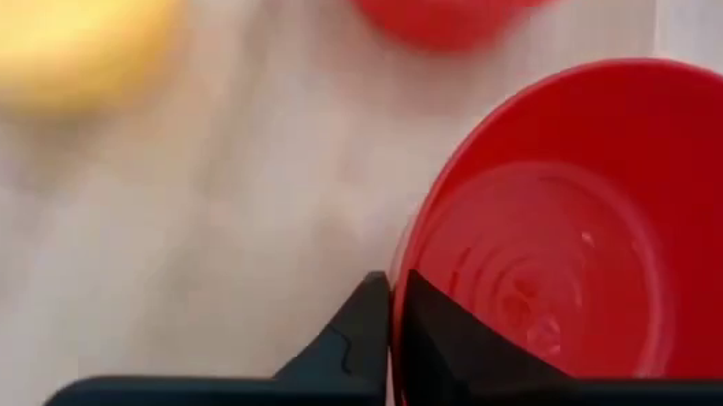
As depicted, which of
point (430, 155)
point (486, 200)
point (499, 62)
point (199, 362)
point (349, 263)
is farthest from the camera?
point (499, 62)

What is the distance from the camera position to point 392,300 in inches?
3.51

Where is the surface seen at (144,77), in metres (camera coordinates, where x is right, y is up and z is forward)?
(-0.094, 0.055, 0.189)

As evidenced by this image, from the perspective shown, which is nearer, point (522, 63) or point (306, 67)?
point (306, 67)

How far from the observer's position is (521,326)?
13.4 centimetres

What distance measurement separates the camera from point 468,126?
210 millimetres

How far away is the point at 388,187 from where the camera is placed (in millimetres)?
193

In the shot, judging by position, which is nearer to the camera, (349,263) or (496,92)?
(349,263)

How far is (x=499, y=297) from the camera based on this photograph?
0.436 feet

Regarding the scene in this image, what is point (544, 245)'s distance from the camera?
13.7cm

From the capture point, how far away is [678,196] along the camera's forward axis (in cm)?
13.9

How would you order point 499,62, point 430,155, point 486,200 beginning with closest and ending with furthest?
point 486,200 < point 430,155 < point 499,62

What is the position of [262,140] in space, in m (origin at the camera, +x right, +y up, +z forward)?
(-0.043, 0.027, 0.190)

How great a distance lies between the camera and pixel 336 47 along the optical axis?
21.3cm

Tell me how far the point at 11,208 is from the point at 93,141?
0.129 ft

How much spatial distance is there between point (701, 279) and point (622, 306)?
2.5cm

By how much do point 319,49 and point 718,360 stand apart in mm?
190

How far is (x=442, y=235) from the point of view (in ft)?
0.421

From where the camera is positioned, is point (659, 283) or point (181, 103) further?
point (181, 103)

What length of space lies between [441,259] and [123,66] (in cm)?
13.9

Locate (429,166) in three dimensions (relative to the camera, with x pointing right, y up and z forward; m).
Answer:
(0.030, 0.016, 0.200)

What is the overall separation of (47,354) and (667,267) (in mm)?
212
